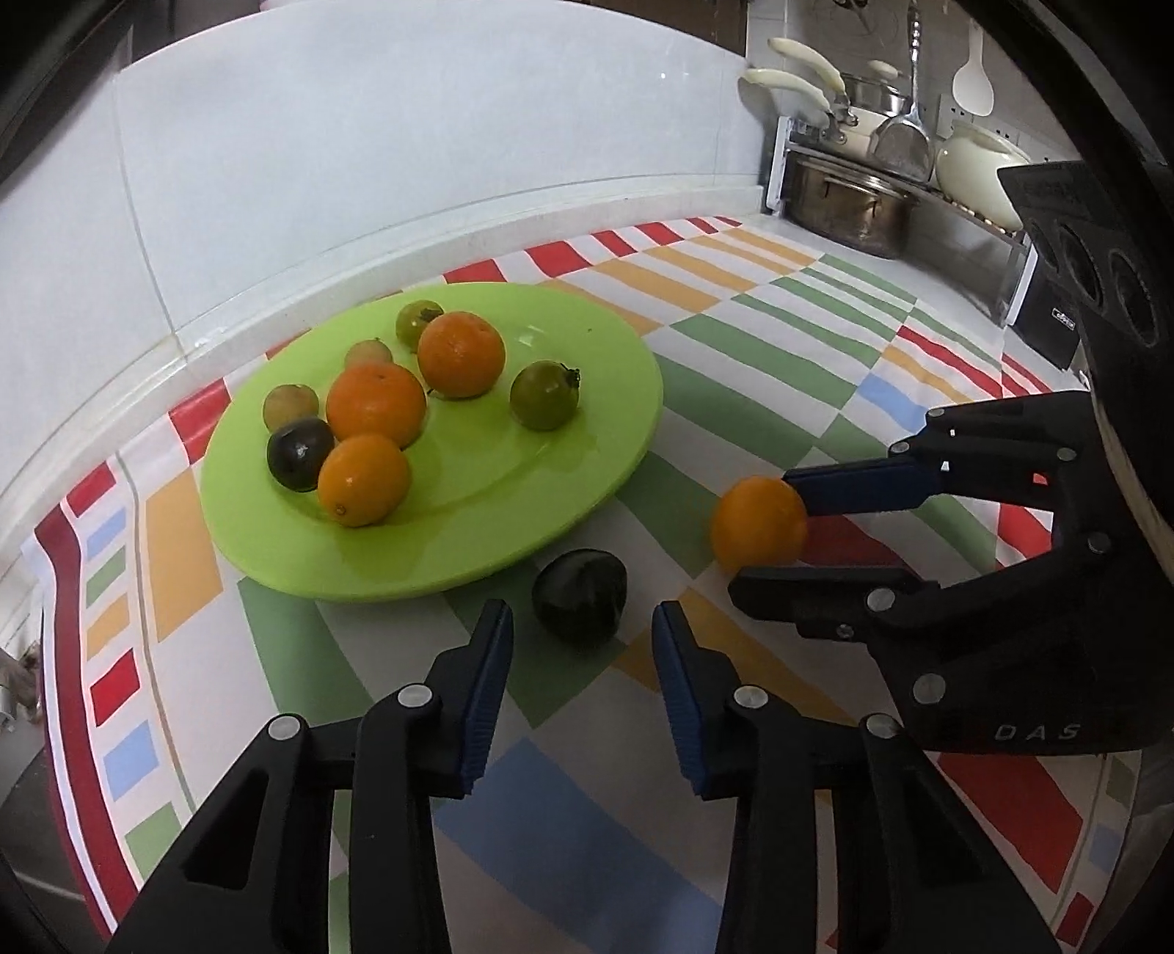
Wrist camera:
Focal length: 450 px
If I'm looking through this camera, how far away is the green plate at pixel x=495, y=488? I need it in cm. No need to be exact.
Around 16 cm.

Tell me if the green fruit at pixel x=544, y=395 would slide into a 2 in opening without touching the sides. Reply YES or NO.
YES

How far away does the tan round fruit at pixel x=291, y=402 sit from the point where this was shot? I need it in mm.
Depth: 169 mm.

